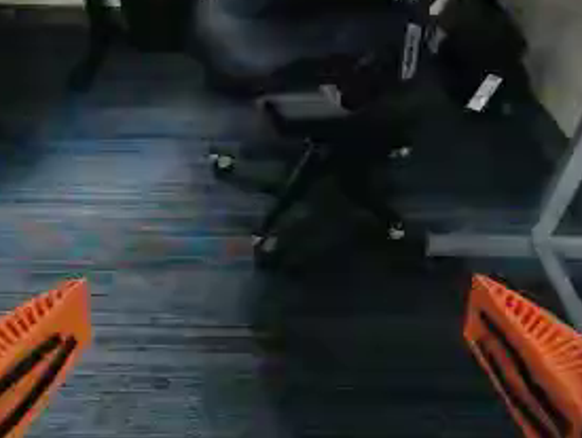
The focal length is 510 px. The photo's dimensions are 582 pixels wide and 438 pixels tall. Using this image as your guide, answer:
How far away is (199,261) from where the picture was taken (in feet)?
4.329

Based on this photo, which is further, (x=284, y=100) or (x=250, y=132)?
(x=250, y=132)

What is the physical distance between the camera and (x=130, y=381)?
1085 millimetres

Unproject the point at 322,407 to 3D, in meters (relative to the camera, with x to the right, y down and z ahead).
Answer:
(0.061, 0.380, 1.070)

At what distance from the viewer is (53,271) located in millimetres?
1271

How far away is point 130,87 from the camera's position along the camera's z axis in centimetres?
188.9

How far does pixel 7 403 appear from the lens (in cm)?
13.9

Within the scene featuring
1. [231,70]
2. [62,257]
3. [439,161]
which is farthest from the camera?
[439,161]

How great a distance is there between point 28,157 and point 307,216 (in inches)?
36.07

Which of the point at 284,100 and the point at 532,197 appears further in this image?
the point at 532,197

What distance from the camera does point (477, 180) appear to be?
5.268 feet

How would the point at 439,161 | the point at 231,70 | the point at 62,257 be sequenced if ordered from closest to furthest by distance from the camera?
the point at 231,70
the point at 62,257
the point at 439,161

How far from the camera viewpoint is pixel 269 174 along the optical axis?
157.1cm

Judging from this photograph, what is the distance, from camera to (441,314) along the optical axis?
124.0cm

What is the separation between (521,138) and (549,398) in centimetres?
182.5

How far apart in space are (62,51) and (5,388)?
2.255 meters

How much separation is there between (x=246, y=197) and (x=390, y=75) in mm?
604

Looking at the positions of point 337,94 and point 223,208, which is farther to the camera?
point 223,208

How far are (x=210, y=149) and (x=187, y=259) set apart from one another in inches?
18.24

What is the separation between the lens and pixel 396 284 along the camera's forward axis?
4.251 ft

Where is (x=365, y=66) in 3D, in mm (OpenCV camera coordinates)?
(152, -319, 1036)

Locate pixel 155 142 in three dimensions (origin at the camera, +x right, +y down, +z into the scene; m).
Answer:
(-0.458, -0.258, 1.662)

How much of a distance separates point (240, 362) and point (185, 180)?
0.629 m
